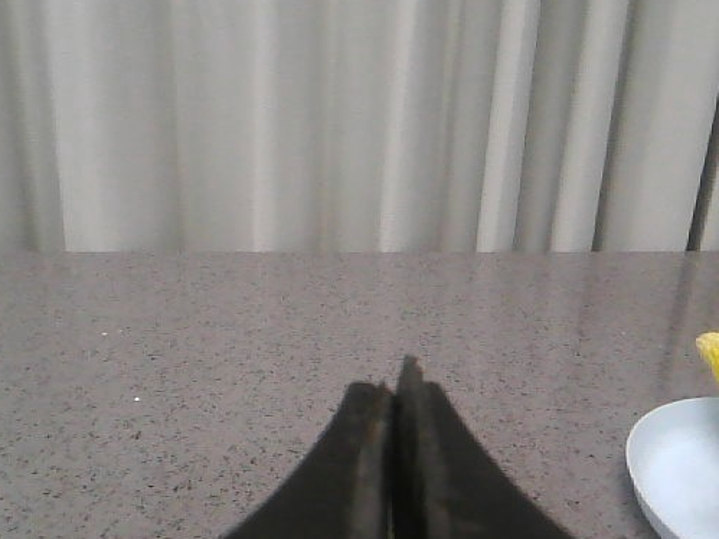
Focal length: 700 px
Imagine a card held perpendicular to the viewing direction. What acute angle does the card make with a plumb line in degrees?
21
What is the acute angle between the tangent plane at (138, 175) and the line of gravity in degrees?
0
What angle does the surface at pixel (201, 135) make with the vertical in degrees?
1
